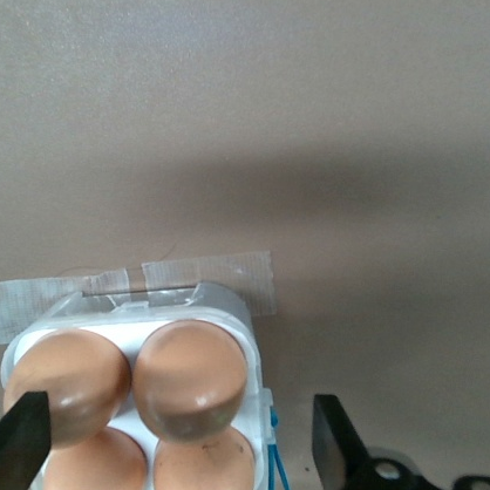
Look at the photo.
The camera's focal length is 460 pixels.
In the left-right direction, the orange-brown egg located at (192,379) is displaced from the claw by 3 mm right.
